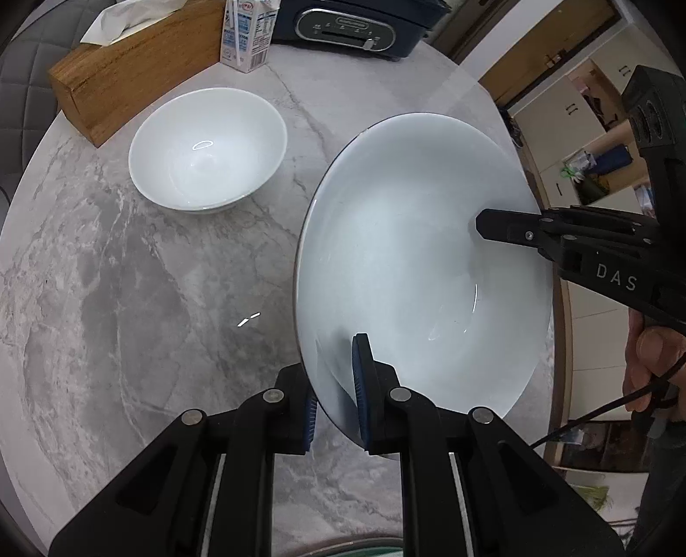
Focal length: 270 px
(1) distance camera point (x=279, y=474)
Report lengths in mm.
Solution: 126
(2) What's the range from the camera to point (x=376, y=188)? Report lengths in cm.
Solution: 12.0
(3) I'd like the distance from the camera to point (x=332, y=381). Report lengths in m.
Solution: 0.097
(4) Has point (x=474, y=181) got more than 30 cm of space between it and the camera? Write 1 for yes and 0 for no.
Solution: 0
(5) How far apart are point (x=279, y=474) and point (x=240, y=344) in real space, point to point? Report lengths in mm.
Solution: 84
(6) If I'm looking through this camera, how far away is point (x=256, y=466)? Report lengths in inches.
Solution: 1.9
